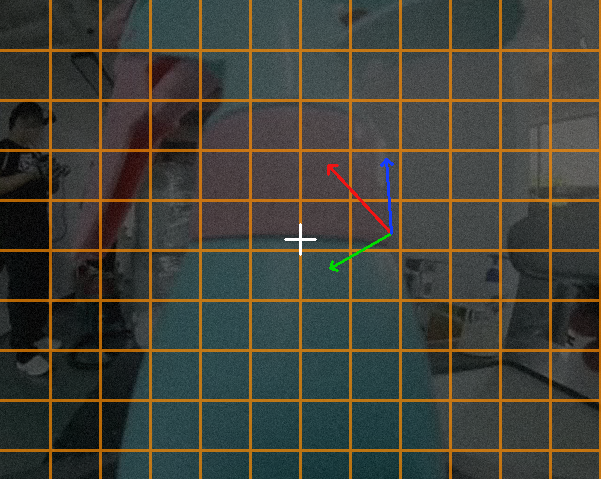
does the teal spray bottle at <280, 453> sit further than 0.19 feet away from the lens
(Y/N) N
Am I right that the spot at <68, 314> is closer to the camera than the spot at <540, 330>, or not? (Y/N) N
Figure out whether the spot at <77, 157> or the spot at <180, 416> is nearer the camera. spot at <180, 416>
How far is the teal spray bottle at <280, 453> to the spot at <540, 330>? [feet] 5.3
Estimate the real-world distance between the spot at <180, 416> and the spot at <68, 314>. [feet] 9.9
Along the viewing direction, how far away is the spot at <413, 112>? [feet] 4.7
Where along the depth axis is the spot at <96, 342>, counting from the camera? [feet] 4.9
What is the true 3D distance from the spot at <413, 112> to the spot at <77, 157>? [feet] 10.8
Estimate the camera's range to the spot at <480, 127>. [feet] 3.4
